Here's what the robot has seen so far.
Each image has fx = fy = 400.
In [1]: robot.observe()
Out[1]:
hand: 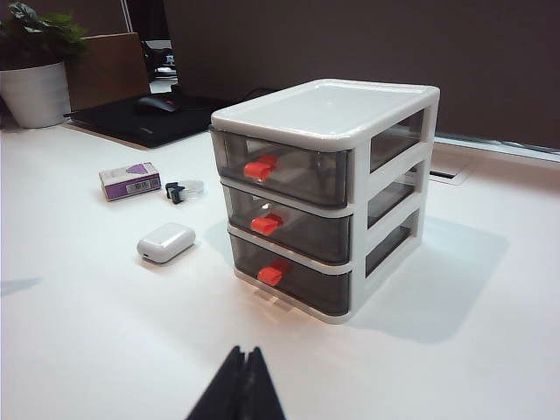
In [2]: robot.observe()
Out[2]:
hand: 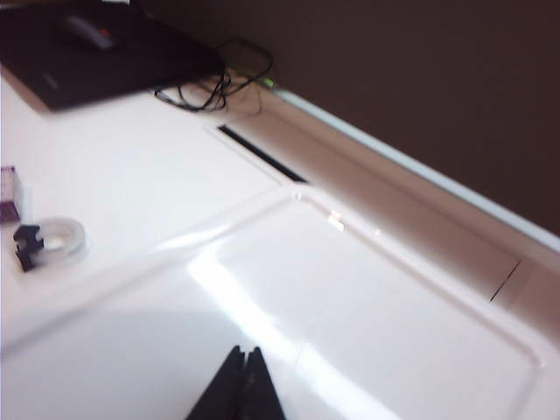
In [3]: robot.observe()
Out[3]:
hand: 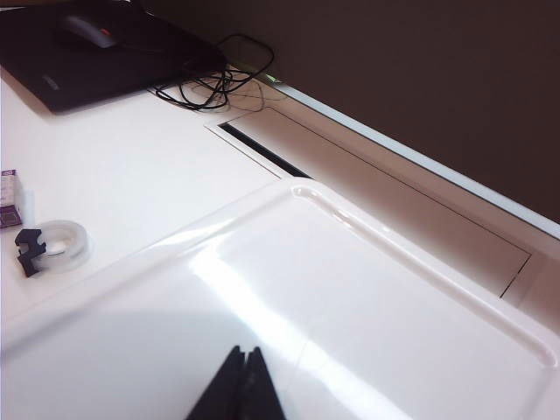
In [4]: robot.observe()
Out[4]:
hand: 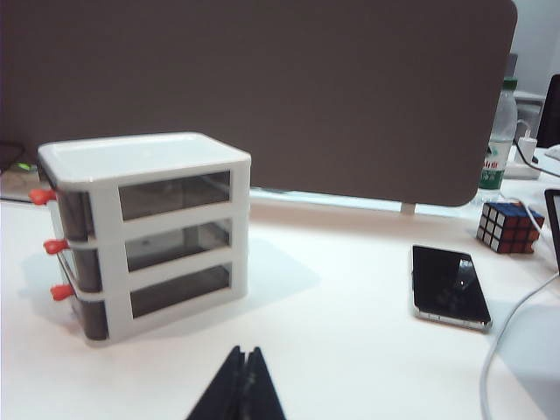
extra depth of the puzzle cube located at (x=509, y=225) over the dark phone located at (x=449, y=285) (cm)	8.6
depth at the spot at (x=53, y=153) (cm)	35.9
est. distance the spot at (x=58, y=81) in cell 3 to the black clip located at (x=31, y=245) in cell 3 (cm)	28.4
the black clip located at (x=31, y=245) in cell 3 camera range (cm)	31.7
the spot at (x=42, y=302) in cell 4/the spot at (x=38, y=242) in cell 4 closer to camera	spot at (x=42, y=302) in cell 4
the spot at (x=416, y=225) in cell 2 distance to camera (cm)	41.9
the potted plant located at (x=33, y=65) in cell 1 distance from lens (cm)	93.5
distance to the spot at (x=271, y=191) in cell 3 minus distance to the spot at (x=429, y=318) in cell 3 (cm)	10.9
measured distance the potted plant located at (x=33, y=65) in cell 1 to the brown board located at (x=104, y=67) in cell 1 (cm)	16.5
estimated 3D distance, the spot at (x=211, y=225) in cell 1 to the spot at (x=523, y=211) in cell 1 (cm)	36.2
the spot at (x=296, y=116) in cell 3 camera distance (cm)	55.2
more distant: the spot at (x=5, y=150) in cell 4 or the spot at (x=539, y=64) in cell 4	spot at (x=539, y=64) in cell 4
